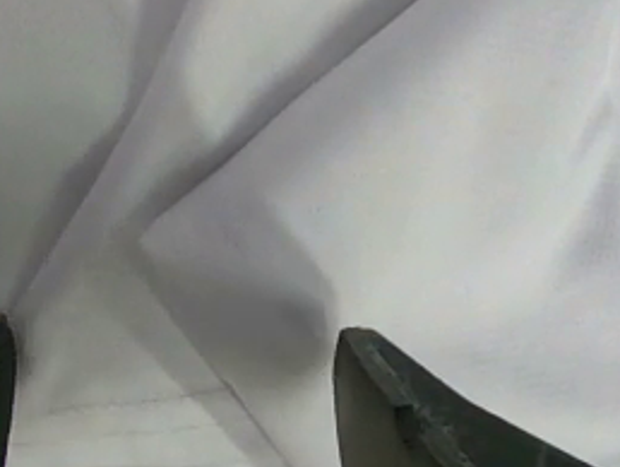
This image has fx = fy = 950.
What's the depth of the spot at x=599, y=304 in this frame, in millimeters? 191 mm
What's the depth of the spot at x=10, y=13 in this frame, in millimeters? 116 mm
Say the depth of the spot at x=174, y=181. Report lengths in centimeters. 14.0 cm
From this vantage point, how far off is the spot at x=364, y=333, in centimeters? 14.1 cm
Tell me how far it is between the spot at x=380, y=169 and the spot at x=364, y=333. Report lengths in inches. 1.0 in
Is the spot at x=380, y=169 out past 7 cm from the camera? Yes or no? Yes
